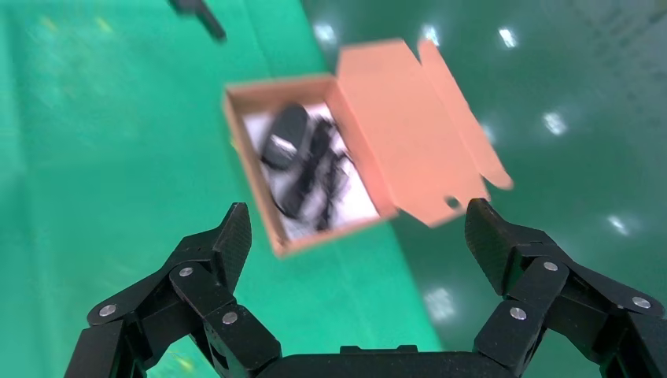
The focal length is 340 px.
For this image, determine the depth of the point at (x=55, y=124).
40 cm or so.

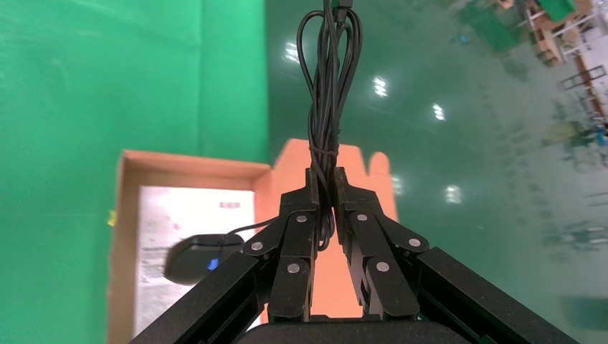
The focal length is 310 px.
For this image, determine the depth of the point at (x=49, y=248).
31 cm or so.

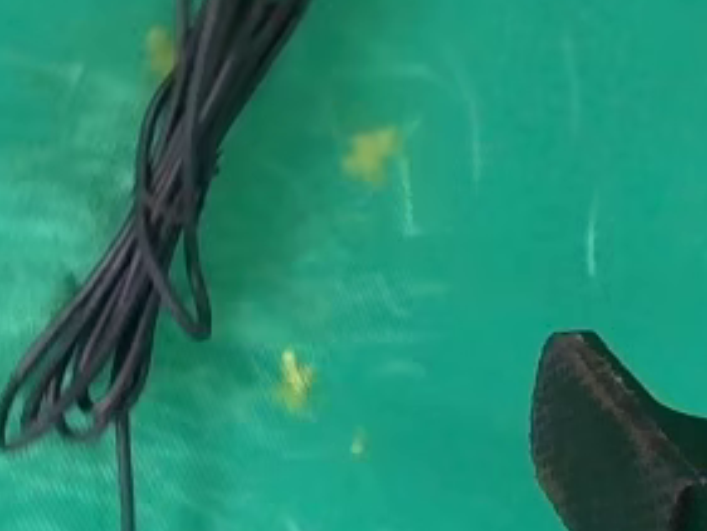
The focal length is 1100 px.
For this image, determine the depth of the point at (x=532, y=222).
31 cm or so.

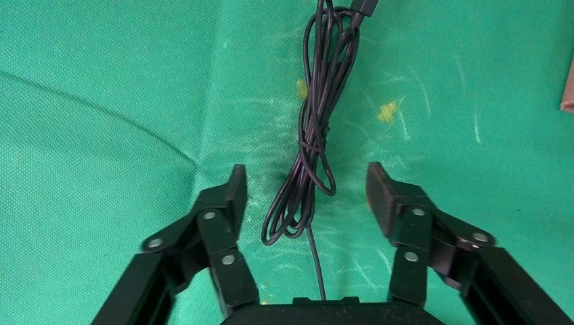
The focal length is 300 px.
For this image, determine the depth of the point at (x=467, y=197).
22 cm or so.

